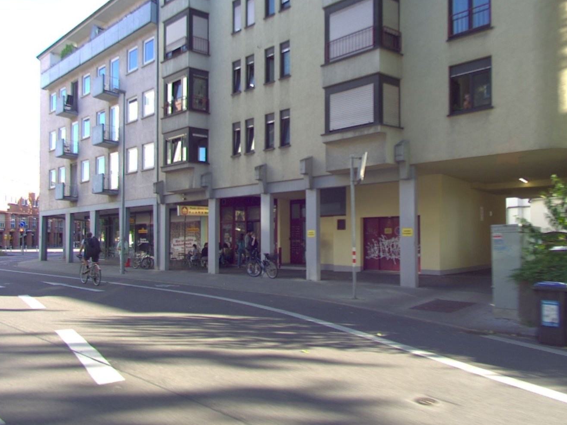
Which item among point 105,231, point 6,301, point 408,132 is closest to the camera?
point 6,301

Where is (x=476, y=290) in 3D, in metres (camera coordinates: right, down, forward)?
(5.70, 2.22, 12.70)

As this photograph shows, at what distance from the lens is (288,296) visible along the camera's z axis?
12.5 metres

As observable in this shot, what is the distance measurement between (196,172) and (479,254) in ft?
41.1

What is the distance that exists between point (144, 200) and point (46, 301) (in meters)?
12.8

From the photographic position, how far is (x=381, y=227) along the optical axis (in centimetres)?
1691

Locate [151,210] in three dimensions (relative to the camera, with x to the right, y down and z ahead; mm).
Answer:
(-7831, -129, 25623)

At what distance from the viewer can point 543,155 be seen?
11.7 metres

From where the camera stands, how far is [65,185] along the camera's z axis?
99.1 feet

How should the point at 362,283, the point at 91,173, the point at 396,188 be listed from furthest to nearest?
the point at 91,173 > the point at 396,188 > the point at 362,283

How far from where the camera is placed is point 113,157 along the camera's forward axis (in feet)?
85.1

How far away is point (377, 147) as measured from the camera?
13.3 m

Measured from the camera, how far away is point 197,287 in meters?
15.4

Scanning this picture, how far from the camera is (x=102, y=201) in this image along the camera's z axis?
26.5 m

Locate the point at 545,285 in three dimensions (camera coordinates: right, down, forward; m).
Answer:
(4.10, 1.11, 6.75)

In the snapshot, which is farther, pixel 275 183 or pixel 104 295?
pixel 275 183

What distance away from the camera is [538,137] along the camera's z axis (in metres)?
11.1

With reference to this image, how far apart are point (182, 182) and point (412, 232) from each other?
36.1 ft

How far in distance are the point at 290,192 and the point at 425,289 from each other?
19.9ft

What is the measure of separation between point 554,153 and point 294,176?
8.27 metres

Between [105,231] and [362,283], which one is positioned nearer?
[362,283]

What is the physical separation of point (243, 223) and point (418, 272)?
1352 cm

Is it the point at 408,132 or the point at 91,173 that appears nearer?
the point at 408,132
